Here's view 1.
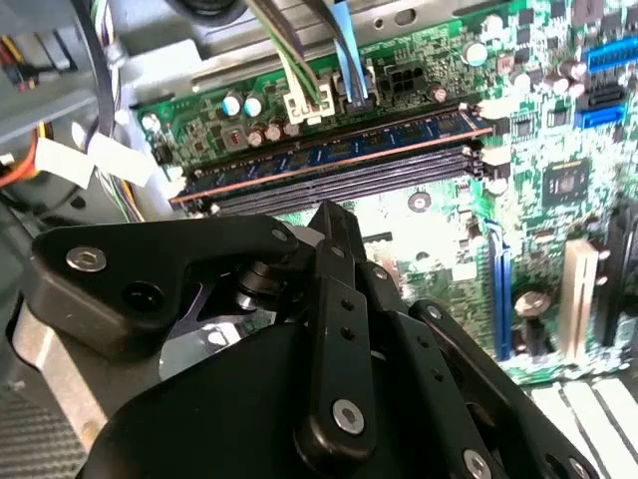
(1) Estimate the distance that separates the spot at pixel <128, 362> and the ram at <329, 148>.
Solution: approx. 124 mm
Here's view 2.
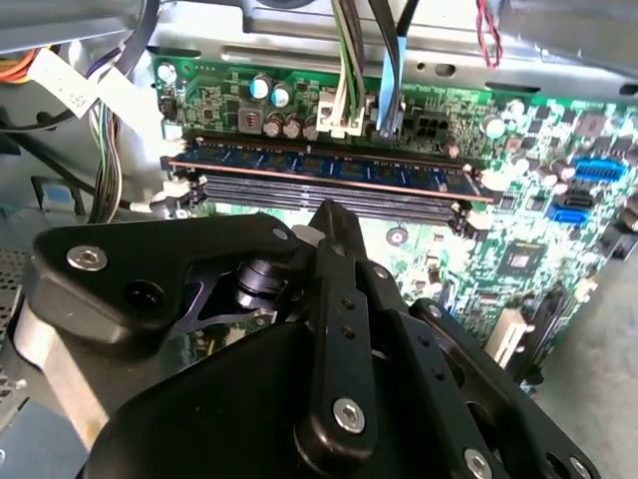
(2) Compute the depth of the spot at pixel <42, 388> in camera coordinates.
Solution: approx. 72 mm
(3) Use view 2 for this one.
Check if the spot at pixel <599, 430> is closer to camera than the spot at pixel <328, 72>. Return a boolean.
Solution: false
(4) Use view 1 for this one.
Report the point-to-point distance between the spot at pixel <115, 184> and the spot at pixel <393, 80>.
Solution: approx. 142 mm
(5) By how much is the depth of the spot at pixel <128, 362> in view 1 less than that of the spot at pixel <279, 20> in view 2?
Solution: 104 mm
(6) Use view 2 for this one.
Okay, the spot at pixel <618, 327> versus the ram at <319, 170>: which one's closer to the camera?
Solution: the ram at <319, 170>
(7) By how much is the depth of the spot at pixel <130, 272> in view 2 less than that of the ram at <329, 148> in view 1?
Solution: 98 mm
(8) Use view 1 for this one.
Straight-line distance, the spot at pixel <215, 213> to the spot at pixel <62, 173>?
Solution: approx. 70 mm
